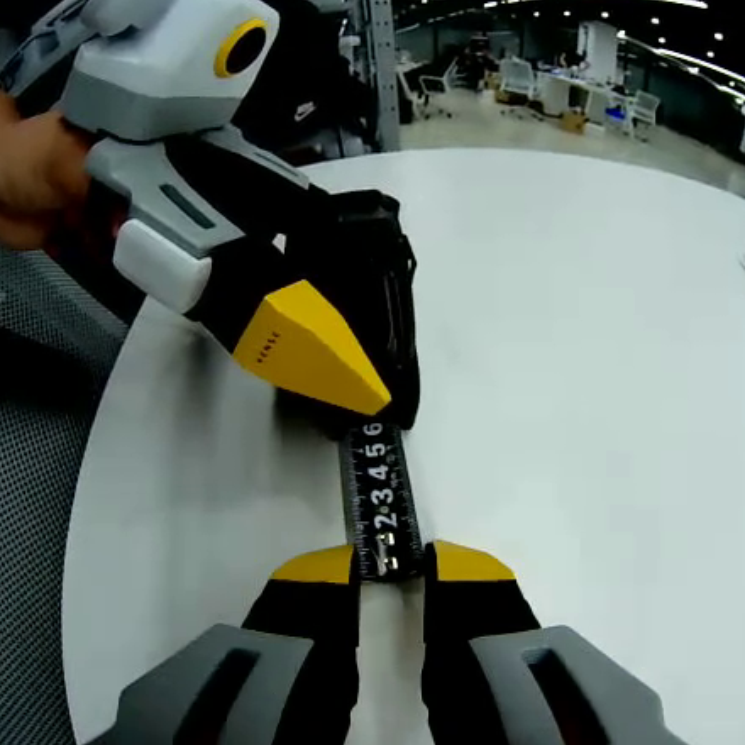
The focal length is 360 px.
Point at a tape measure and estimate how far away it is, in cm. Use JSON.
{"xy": [380, 507], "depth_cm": 12.3}
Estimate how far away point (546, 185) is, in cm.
30.2
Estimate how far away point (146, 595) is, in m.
0.11
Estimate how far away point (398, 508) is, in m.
0.12
